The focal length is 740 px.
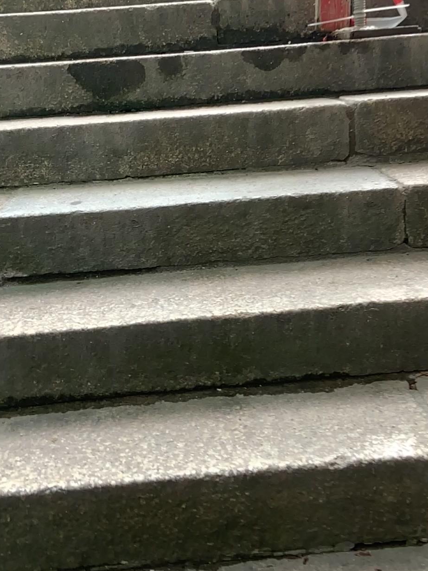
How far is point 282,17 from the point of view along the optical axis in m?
2.64

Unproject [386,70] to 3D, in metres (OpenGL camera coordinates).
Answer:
(0.58, 0.72, -2.40)

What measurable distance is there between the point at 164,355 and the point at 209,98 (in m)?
1.10

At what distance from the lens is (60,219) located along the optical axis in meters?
1.83

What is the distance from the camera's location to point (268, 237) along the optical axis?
1841mm

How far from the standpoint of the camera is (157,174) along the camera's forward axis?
2115mm

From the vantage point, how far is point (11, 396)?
1606mm

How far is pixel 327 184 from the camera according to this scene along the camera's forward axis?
6.22 ft

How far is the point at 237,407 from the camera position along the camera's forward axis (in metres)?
1.52

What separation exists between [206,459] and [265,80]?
1.46 metres

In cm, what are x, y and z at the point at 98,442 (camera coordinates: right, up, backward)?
(-22, -30, -142)

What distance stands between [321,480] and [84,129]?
1249mm

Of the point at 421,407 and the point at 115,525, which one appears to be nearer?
the point at 115,525

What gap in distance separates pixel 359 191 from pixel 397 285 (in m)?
0.33

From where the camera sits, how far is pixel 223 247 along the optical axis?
184 cm

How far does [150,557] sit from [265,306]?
54 centimetres

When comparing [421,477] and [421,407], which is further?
[421,407]

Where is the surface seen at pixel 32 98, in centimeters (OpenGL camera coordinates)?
(-59, 61, -236)

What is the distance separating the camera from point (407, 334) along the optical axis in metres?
1.59

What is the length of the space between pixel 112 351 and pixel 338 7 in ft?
5.18
